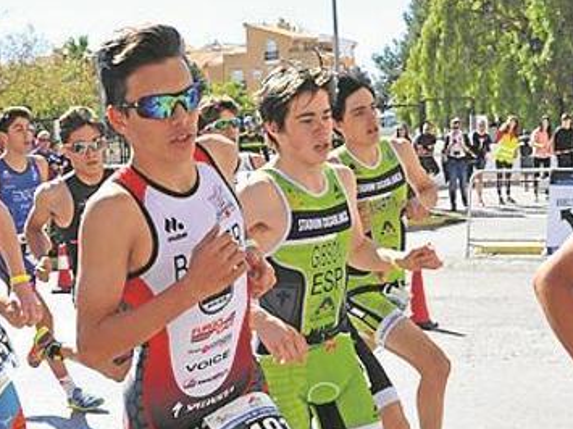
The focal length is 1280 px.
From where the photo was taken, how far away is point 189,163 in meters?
4.05

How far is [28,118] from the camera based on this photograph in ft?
37.7

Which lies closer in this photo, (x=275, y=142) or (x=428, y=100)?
(x=275, y=142)

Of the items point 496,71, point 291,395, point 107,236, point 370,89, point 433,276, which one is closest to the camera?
point 107,236

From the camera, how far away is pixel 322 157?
5126 mm

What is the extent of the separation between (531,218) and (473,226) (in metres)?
1.67

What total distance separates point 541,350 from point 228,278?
7.20 m

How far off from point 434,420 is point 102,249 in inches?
111

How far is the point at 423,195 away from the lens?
7.30 m

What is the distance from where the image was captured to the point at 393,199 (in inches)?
266

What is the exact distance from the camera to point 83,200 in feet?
29.8

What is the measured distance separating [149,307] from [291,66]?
6.67 ft

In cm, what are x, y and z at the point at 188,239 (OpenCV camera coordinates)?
(-30, 8, 394)

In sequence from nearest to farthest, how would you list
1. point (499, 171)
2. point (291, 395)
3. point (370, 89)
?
point (291, 395)
point (370, 89)
point (499, 171)

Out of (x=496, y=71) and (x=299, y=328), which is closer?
(x=299, y=328)

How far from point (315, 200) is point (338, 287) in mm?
360

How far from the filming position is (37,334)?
29.4 ft

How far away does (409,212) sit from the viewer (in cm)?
708

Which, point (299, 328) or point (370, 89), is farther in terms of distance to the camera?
point (370, 89)

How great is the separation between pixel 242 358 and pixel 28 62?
171 feet

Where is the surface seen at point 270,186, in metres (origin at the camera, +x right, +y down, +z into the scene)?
(-0.06, -0.11, 5.06)

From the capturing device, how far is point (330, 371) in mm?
4908

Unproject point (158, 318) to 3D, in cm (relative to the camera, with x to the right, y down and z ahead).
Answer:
(-36, 30, 369)
